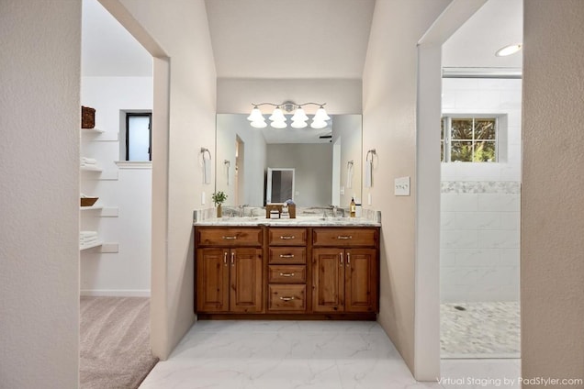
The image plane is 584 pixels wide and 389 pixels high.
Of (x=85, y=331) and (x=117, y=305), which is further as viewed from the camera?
(x=117, y=305)

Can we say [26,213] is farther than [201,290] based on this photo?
No

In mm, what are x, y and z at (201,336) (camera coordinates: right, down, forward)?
(-709, 1112, 2385)

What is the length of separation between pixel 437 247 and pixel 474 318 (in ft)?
4.63

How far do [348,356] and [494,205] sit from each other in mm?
2180

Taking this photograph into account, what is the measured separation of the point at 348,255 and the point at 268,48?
6.86 ft

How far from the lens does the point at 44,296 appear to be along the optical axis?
1.02m

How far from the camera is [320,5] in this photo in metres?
2.71

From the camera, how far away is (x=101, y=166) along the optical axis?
320 centimetres

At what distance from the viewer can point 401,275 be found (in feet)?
6.84

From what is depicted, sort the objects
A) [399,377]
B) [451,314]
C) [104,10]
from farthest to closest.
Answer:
1. [451,314]
2. [104,10]
3. [399,377]

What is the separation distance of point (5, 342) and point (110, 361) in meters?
1.32

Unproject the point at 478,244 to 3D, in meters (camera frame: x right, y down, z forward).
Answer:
(1.90, 0.51, 3.08)

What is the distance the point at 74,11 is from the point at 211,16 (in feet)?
6.15

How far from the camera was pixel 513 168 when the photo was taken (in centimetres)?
310

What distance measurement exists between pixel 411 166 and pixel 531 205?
94cm

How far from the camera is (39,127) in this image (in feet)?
3.26

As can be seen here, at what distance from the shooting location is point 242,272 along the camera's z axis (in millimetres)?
2625

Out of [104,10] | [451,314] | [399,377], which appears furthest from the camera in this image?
[451,314]

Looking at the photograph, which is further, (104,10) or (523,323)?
(104,10)

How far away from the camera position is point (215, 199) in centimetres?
314

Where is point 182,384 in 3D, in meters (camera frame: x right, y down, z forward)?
(-0.64, 1.11, 1.78)

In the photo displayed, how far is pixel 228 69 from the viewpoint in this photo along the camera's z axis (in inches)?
120
